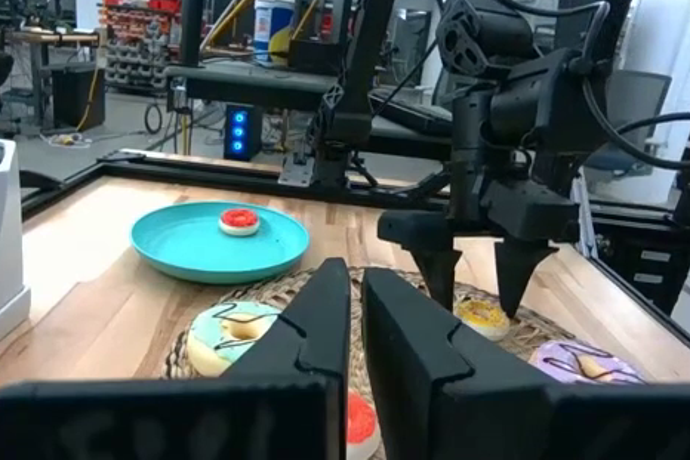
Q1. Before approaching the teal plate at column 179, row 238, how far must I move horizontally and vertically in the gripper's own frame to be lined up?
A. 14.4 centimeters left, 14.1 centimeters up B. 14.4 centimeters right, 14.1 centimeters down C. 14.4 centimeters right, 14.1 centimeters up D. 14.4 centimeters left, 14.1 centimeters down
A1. D

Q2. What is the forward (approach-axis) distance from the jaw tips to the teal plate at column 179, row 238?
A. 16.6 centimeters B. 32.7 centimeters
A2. B

